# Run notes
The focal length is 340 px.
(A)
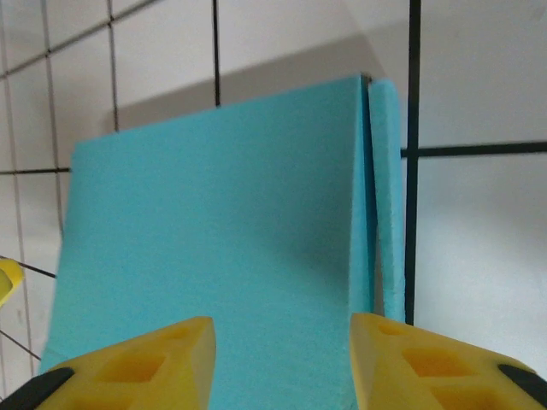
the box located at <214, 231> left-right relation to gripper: left
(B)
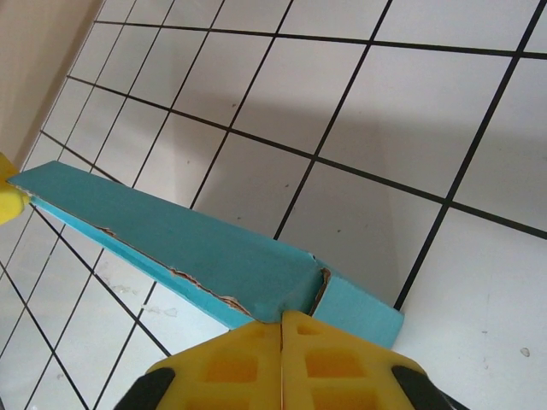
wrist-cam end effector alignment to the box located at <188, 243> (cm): left 3.4 and up 0.4
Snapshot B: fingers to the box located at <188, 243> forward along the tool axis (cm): 3.9
